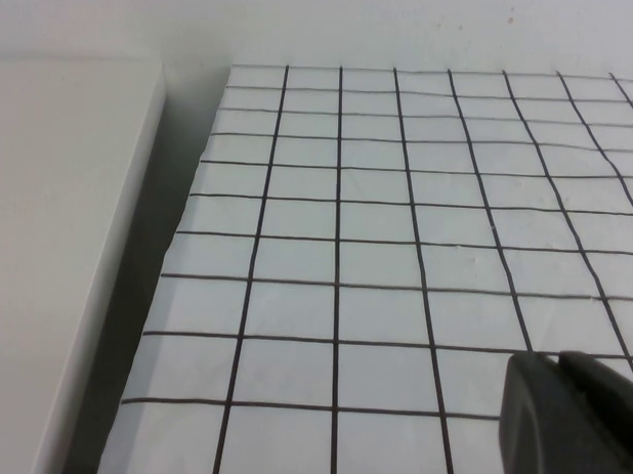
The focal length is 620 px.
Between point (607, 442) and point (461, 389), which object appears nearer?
point (607, 442)

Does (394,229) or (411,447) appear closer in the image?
(411,447)

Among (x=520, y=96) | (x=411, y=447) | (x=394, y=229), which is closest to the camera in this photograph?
(x=411, y=447)

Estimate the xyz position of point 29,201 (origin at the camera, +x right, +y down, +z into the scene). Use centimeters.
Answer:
(-19.1, -2.4, 41.2)

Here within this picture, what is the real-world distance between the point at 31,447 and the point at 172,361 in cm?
7.3

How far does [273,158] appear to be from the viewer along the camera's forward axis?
0.460m

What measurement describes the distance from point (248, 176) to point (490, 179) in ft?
0.565

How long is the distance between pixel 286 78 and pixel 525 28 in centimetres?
21.6

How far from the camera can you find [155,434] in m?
0.282

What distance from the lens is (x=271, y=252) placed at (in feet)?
1.242

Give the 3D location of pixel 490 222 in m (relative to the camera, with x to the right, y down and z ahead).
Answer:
(0.113, -0.009, 0.407)

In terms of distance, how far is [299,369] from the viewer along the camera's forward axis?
0.312 meters

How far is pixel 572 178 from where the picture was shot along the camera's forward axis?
1.467 feet

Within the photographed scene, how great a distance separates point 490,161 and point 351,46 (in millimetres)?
183

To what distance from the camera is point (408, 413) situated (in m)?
0.293

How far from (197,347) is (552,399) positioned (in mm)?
251

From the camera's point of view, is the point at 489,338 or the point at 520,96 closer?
the point at 489,338

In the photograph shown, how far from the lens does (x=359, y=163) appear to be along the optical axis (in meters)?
0.457

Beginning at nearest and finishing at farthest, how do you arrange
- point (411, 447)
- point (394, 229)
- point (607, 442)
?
point (607, 442)
point (411, 447)
point (394, 229)

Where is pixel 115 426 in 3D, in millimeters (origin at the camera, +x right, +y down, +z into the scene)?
(-93, 87, 285)

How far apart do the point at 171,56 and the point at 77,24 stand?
84 millimetres

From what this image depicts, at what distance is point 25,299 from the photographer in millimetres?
344

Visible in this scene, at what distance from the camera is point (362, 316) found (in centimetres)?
34.0
